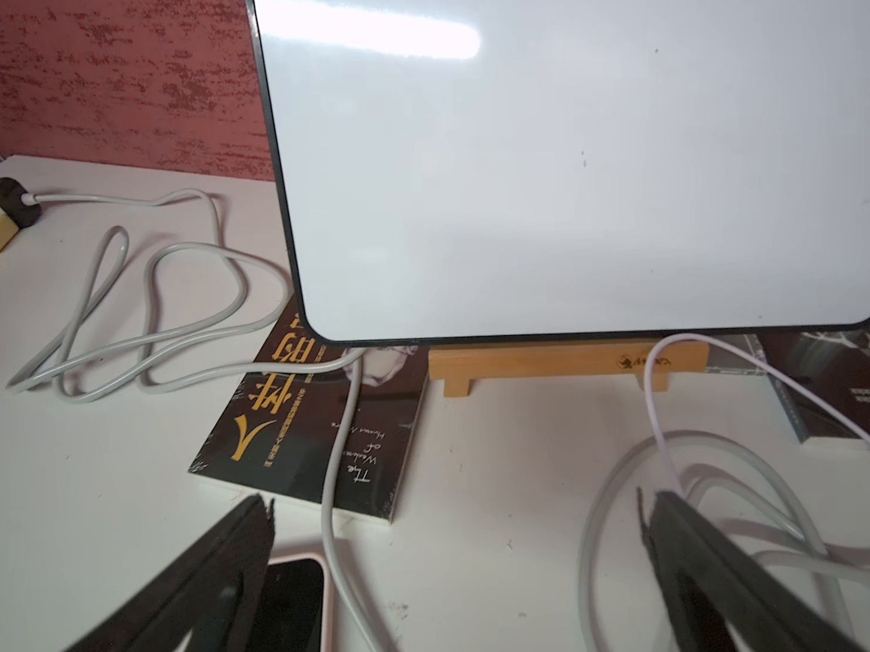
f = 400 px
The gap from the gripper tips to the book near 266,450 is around 233 millimeters.
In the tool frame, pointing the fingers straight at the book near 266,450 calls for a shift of 133 millimeters left and 130 millimeters down.
